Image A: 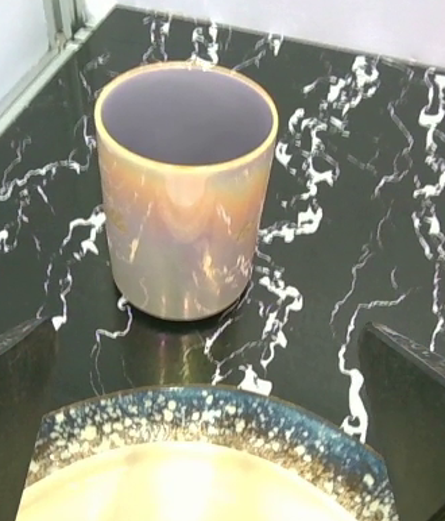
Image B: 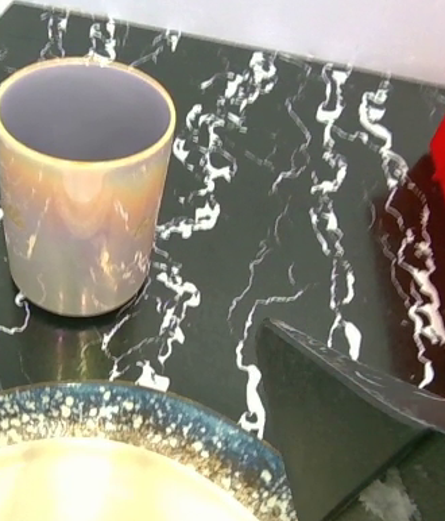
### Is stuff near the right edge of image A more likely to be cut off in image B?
no

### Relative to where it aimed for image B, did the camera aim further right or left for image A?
left

